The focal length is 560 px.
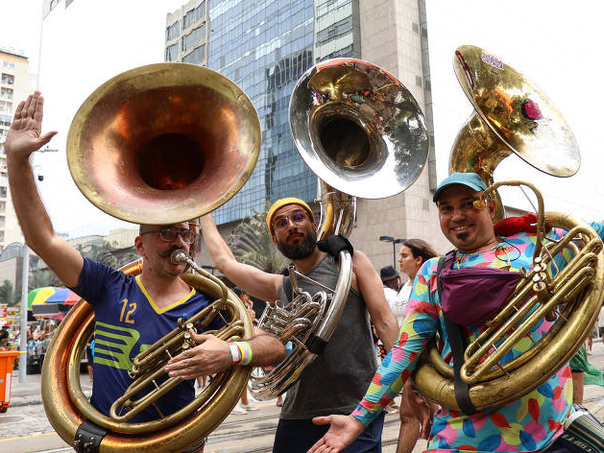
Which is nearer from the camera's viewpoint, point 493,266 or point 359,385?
point 493,266

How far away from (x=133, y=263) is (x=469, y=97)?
6.19 feet

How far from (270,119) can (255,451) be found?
39.2 m

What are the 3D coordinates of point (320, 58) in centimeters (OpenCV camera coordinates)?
(131, -1196, 3988)

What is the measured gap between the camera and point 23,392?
41.6ft

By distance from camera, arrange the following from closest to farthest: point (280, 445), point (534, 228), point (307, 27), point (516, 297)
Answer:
point (516, 297)
point (534, 228)
point (280, 445)
point (307, 27)

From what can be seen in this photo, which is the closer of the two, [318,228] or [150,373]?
[150,373]

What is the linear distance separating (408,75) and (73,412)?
116 feet

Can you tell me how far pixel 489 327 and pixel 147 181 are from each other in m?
1.59

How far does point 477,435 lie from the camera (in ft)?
6.49

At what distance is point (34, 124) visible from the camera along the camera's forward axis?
2.19 m

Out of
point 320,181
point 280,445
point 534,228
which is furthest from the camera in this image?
point 320,181

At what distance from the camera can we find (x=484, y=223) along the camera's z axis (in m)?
2.24

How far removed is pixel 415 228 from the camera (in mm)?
33814

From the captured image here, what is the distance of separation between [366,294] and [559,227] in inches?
41.1

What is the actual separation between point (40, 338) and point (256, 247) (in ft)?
59.5

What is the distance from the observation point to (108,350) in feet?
7.96

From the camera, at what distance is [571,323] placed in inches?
75.1

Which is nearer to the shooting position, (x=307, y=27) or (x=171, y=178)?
(x=171, y=178)

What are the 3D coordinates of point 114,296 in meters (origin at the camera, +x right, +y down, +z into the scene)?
(-0.83, 0.31, 2.52)

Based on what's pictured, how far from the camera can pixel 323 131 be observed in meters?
3.57

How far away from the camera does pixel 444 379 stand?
2041 mm

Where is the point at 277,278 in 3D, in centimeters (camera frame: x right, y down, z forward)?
(-15, 31, 337)
